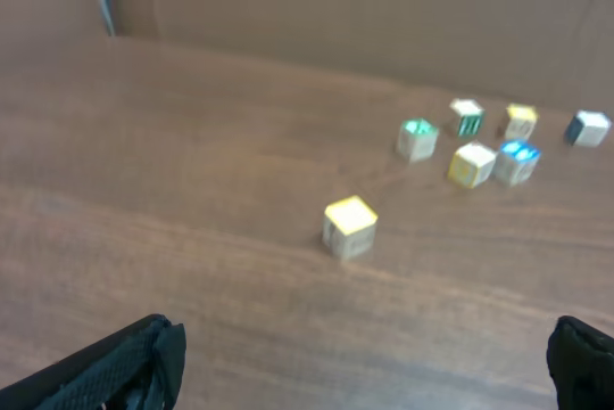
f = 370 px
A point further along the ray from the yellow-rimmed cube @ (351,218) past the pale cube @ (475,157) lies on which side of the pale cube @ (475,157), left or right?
right

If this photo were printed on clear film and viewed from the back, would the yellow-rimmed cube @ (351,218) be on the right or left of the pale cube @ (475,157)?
right

